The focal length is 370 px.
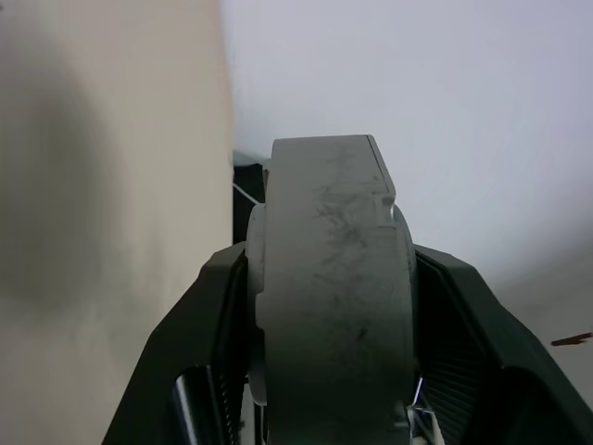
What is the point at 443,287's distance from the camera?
0.07m

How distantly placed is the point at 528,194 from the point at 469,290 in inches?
38.77

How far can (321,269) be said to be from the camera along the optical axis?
2.84 inches

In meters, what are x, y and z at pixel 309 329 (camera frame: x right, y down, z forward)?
(0.002, 0.020, 0.068)

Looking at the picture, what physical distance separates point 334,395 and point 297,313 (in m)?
0.02

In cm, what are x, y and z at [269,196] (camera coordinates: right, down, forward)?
(-0.6, -0.7, 8.6)

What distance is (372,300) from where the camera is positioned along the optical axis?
2.73 inches

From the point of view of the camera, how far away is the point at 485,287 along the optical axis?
0.226 ft

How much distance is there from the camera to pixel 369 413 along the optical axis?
0.223ft

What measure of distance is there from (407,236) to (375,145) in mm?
35

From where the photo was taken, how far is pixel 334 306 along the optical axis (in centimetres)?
6.9

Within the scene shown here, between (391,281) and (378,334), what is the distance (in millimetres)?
10

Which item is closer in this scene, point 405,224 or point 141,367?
point 141,367

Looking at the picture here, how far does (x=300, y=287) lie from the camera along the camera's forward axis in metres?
0.07

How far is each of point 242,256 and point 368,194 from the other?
0.104 feet

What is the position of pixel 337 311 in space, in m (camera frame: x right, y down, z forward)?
(0.008, 0.016, 0.069)

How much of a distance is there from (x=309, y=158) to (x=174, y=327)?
0.06m

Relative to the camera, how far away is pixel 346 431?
0.07 meters

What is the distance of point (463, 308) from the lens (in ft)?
0.21
